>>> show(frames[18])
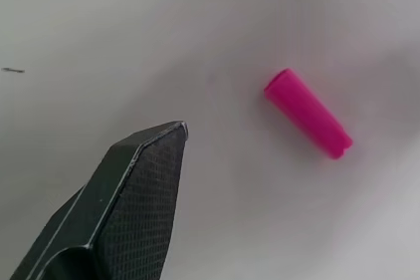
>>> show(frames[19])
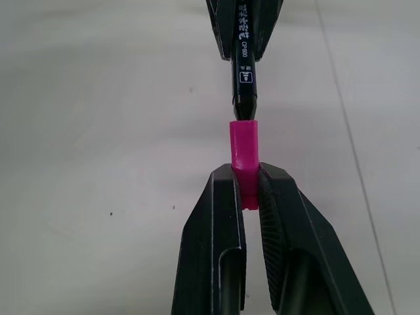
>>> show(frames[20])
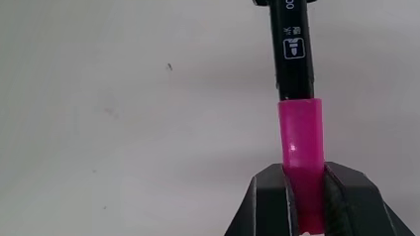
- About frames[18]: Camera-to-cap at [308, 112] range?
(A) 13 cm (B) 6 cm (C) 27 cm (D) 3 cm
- A
